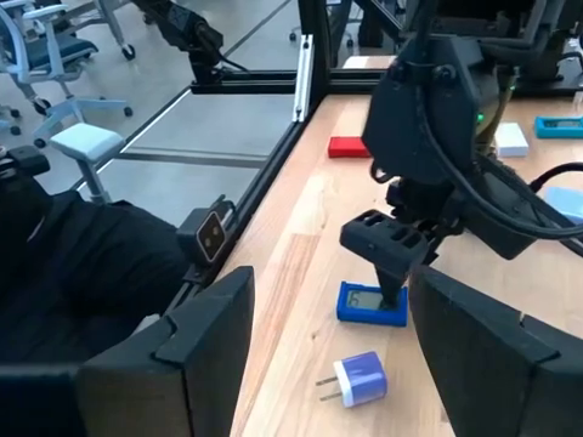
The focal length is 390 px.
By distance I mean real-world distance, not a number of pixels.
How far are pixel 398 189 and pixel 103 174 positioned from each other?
2.371 m

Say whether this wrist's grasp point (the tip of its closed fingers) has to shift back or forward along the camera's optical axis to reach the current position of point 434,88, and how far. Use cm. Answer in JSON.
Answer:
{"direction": "forward", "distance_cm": 10.3}

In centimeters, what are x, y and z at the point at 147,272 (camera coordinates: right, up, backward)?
(-18.1, -6.8, -50.2)

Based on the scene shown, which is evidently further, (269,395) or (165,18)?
(165,18)

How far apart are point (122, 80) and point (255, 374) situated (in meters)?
3.756

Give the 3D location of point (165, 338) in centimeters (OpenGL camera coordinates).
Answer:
(-2.1, -2.0, -6.6)

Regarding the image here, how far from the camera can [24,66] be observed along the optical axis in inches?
93.72

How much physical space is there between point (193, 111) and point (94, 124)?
75.2 cm

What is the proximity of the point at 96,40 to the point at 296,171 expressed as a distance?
14.347 feet

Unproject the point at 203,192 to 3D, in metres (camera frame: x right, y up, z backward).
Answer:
(-0.445, 0.133, -2.014)

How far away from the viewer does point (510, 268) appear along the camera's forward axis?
0.375m

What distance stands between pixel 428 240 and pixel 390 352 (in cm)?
11.1

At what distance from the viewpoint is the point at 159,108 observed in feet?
9.661

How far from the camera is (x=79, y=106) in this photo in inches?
115.35

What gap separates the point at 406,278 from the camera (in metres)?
0.274

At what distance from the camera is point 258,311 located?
0.383m

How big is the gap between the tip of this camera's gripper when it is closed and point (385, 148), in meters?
0.156

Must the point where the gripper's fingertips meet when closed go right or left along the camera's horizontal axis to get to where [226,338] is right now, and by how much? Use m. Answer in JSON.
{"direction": "left", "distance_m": 0.026}

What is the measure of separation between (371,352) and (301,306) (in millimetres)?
96

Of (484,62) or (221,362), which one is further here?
(484,62)

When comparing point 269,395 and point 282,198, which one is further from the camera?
point 282,198

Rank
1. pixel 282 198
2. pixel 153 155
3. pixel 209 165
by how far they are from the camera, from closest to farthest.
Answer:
1. pixel 282 198
2. pixel 209 165
3. pixel 153 155

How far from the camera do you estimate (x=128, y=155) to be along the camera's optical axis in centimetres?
245.9

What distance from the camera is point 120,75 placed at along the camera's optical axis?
363.0 centimetres

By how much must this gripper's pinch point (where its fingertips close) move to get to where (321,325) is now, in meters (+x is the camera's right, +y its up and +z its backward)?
(0.015, -0.080, -0.251)

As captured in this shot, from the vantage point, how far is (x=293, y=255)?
434mm

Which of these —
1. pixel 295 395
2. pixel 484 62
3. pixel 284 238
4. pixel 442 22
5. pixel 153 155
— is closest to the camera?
pixel 484 62
